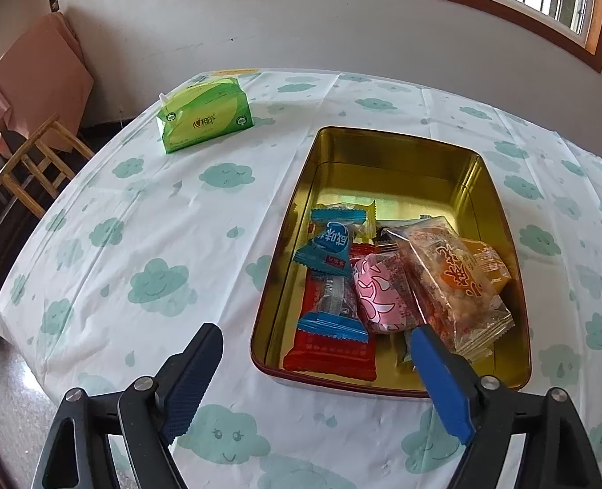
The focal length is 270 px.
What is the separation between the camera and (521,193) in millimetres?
265

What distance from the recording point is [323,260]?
0.641 feet

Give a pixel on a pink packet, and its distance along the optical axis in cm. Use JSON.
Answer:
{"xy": [376, 294], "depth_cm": 15.7}

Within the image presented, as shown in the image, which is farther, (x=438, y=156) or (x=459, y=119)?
(x=459, y=119)

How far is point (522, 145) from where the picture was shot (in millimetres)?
334

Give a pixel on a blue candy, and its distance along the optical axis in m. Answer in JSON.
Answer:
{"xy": [332, 240], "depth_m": 0.191}

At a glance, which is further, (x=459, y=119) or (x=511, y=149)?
(x=459, y=119)

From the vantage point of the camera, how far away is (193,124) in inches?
12.91

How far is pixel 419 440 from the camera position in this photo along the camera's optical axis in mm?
137

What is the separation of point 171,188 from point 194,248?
0.107 m

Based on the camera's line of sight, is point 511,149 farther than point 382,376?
Yes

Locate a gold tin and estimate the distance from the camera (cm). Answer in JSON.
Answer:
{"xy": [401, 151], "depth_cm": 26.5}

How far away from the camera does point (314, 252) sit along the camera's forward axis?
7.74 inches

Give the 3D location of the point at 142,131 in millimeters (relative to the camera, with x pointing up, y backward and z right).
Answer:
(210, -416, -295)

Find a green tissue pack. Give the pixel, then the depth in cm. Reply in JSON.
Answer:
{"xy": [205, 114], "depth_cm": 32.8}

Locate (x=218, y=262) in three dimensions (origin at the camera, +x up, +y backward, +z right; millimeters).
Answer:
(-15, -235, -73)

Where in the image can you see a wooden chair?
(49, 156)

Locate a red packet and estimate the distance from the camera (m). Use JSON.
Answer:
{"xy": [332, 347], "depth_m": 0.171}

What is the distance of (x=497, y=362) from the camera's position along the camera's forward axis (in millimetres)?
152

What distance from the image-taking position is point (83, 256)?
253mm

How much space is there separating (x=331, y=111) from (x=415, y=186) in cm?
19.2

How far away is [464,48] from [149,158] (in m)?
1.163

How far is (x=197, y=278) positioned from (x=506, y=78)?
130.0cm
